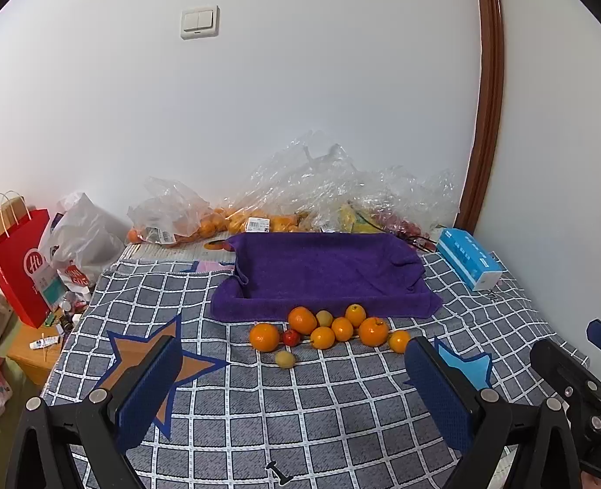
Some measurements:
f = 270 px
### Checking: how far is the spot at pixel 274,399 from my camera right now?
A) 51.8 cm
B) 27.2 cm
B)

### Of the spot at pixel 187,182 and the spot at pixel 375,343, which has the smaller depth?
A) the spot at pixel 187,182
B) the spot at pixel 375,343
B)

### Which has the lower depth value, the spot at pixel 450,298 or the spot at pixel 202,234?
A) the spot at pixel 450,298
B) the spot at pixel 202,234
A)

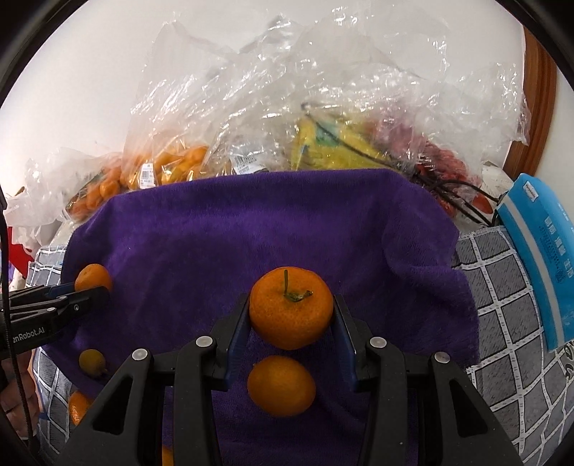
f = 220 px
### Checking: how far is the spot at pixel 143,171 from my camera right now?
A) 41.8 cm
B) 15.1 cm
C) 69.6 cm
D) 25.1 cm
D)

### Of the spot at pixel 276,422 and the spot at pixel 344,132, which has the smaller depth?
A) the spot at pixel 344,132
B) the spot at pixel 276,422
B)

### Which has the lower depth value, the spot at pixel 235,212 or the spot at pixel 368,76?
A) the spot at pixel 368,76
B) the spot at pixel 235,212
A)

